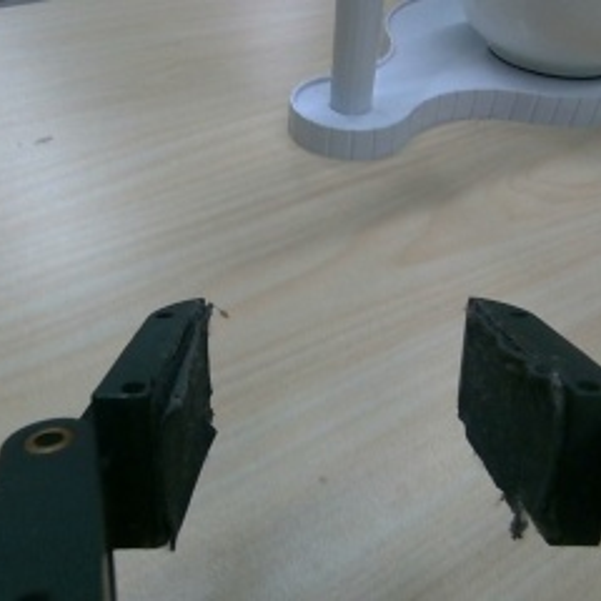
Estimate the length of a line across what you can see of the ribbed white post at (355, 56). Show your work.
True size ~ 1.9 cm
Endpoints: (335, 55), (377, 58)
Size in the image = sqrt((377 - 335)**2 + (58 - 55)**2) = 42 px
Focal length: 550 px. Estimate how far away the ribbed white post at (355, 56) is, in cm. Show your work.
Distance = focal length * true size / size in the image = 550 * 1.9 / 42 = 24.9 cm
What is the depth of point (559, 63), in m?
0.269
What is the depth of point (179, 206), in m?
0.218
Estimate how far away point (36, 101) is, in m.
0.280
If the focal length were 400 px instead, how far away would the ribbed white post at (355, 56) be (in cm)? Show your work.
Distance = focal length * true size / size in the image = 400 * 1.9 / 42 = 18.1 cm
